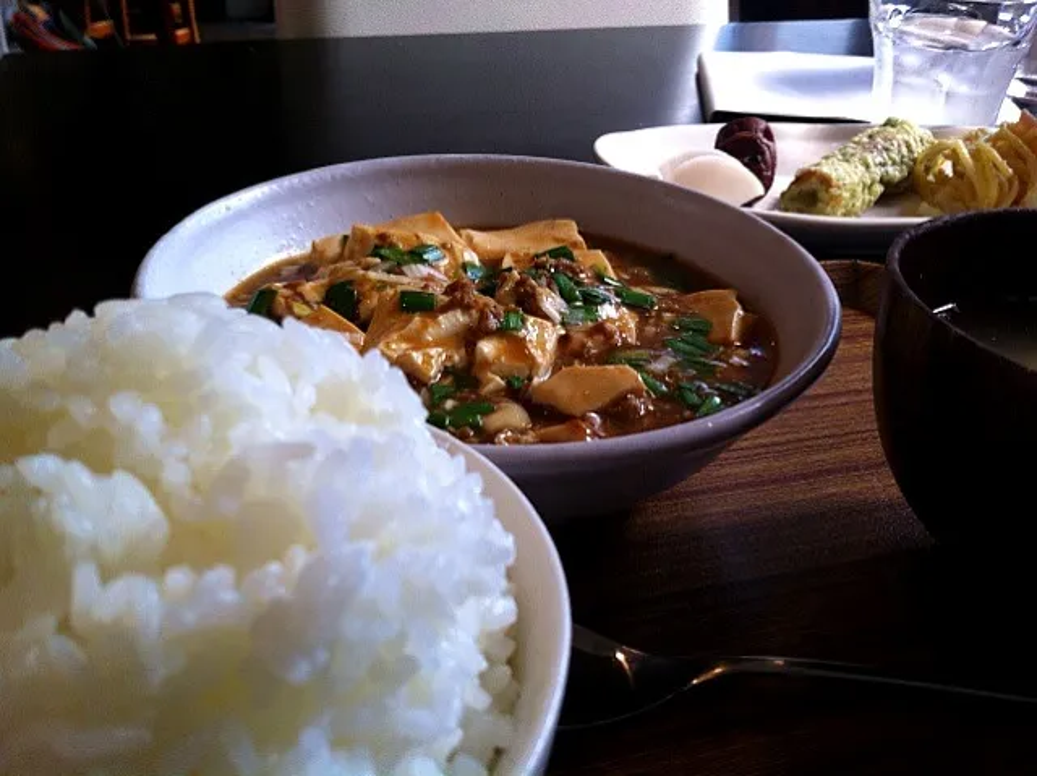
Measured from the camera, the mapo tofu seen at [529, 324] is 16.1 in away.
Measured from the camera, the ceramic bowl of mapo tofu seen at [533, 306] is 16.5 in away.
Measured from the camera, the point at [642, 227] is 18.7 in away.
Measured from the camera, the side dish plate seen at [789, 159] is 24.8 in away.
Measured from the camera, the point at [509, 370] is 15.9 in away.
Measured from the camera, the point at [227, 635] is 10.0 in away.
